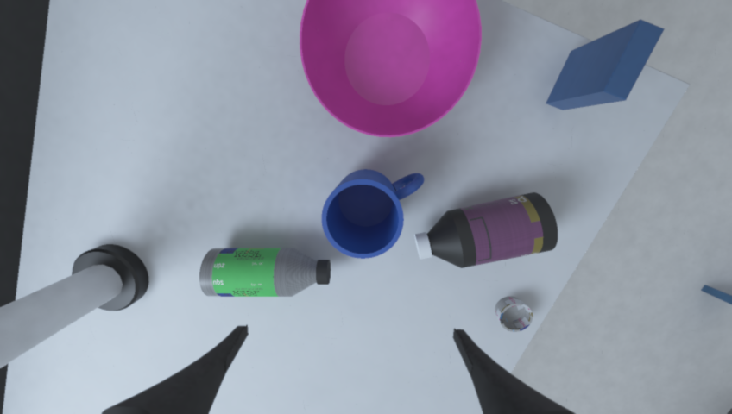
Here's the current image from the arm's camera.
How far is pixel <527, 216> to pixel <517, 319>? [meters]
0.171
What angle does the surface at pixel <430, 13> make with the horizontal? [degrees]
47
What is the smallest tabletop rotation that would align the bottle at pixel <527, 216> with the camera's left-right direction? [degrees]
13
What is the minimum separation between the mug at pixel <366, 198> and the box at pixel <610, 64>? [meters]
0.162
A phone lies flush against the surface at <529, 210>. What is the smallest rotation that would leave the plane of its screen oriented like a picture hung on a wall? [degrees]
45
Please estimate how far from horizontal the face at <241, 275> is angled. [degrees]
18
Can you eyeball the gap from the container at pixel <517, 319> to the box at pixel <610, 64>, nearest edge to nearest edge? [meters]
0.236
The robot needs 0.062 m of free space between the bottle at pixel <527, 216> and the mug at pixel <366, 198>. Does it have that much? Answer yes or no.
No
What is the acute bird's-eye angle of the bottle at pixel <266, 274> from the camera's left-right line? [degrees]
1
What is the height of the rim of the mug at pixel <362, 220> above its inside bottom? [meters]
0.091
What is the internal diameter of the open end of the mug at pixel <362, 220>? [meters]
0.068
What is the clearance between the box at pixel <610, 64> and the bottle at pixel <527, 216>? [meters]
0.096
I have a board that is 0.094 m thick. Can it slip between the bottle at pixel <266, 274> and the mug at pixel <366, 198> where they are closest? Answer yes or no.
No
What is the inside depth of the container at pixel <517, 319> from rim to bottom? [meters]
0.016
